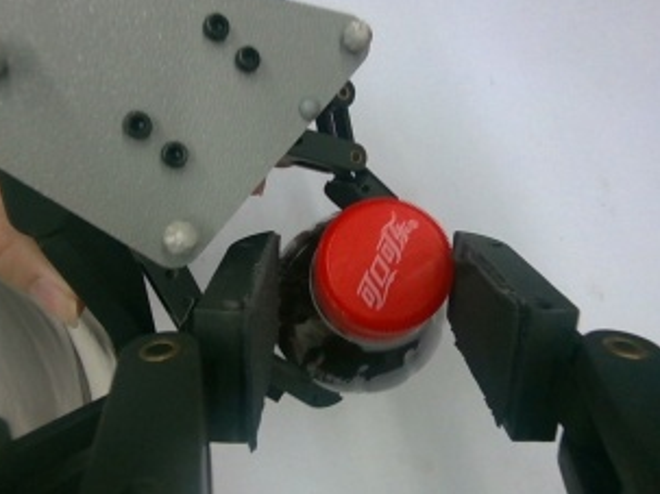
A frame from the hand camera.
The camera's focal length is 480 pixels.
1. What is the depth value of the spot at (264, 414)?
Roughly 11.1 inches
2. Please estimate how far the spot at (347, 477) lies from the spot at (360, 238).
Roughly 8.8 inches
3. What's the depth of the spot at (347, 477) in this frame?
Roughly 10.9 inches
